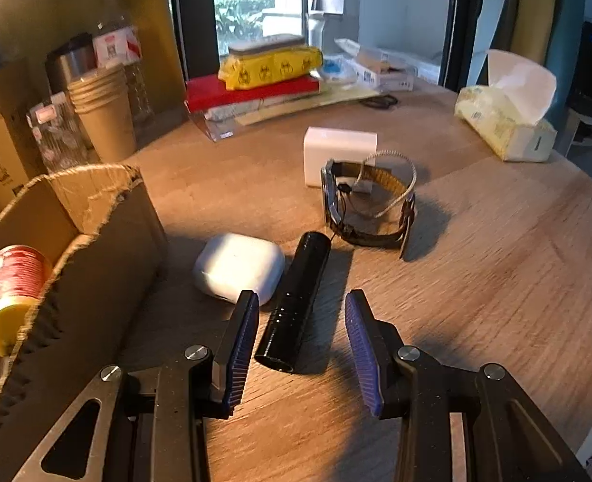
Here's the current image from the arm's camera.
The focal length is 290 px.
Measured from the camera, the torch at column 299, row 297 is 15 centimetres away.
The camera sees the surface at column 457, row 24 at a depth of 63 centimetres.
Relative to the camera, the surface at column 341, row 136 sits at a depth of 21 centimetres.
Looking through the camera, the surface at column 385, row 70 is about 38 centimetres away.
